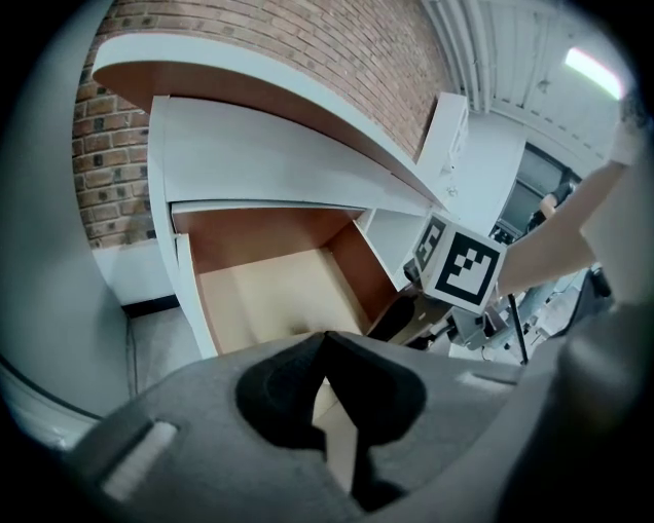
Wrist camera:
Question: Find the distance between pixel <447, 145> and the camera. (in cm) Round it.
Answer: 101 cm

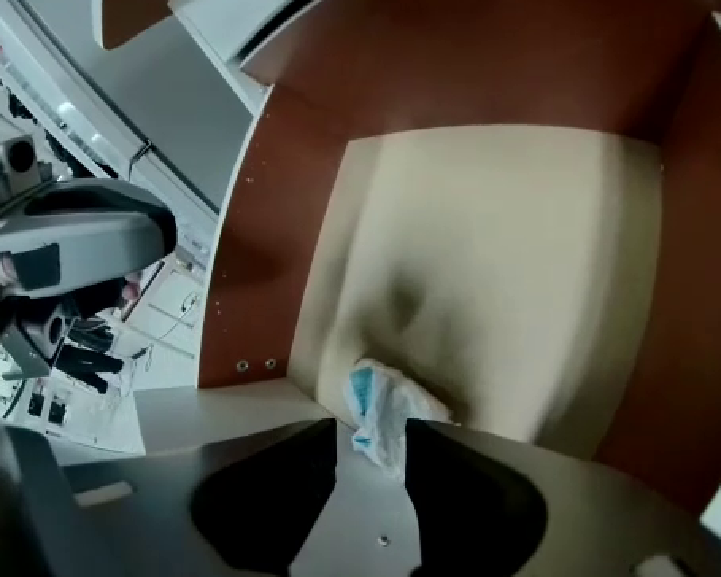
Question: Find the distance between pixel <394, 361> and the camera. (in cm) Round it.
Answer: 17 cm

